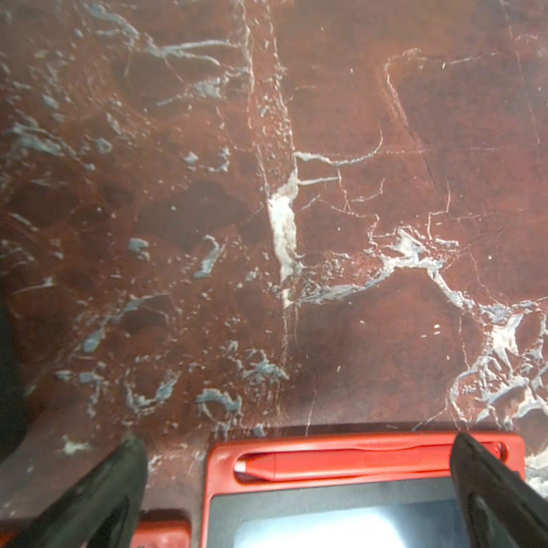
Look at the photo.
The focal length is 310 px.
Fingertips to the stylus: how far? 3.8 cm
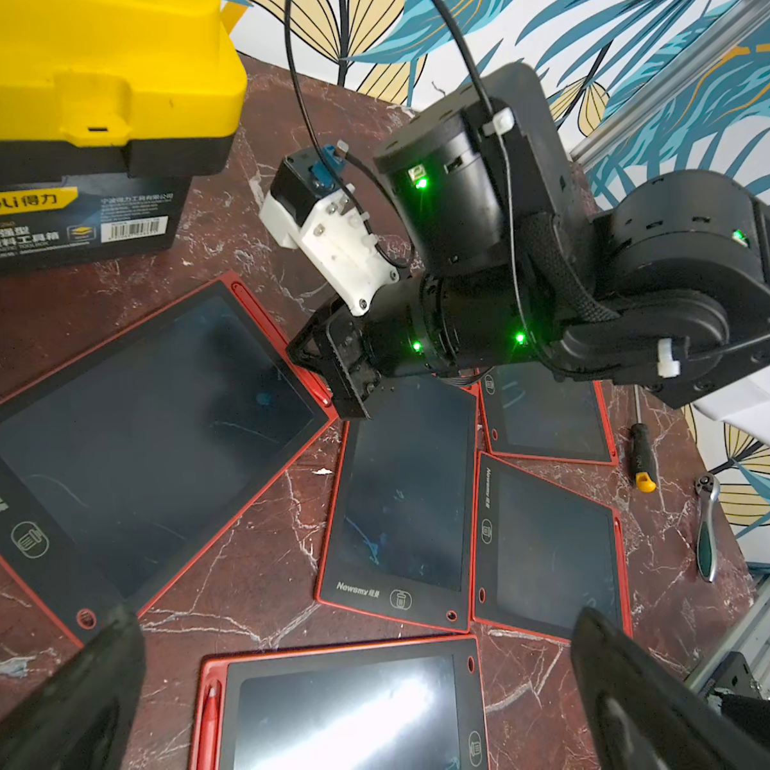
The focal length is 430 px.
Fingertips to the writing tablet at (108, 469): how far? 23.2 cm
